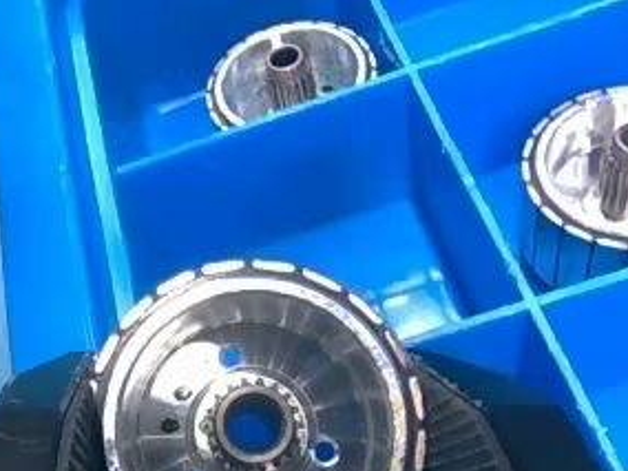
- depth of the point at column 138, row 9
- 7.1 in
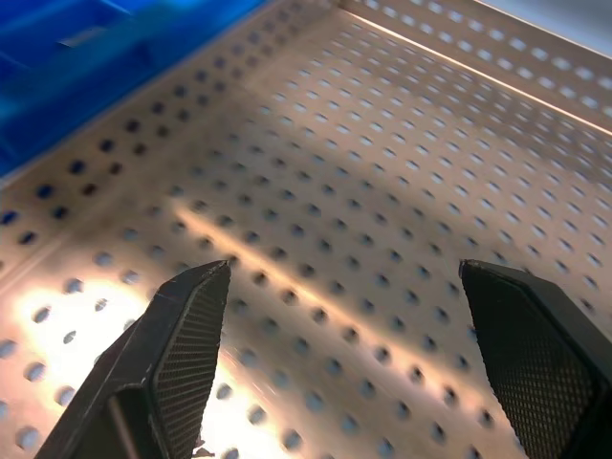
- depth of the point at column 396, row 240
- 8.7 in
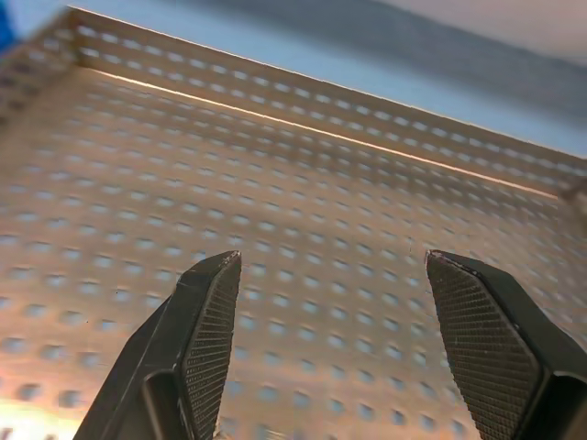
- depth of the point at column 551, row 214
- 12.4 in
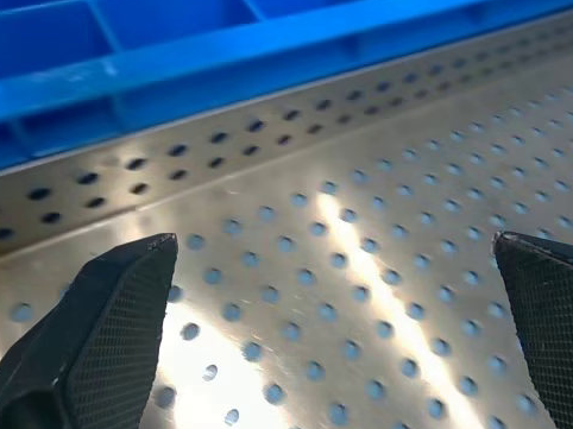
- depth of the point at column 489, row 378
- 7.0 in
